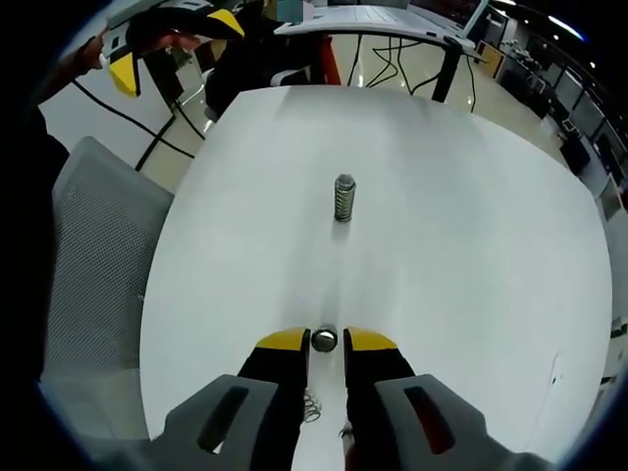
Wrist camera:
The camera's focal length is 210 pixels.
Q1. Which is nearer in depth, the point at 378,113 or the point at 202,294? Answer in JSON.
A1. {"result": "point at 202,294"}

Q2. Which is nearer in depth, the point at 319,163 or the point at 294,322? Answer in JSON.
A2. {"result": "point at 294,322"}

Q3. How far apart, point to point, are the point at 375,228 and the point at 202,294? Use inches. Answer in JSON.
A3. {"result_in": 7.2}

Q4. What is the distance between the camera and the point at 406,256? Use inches. Answer in JSON.
A4. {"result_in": 7.2}

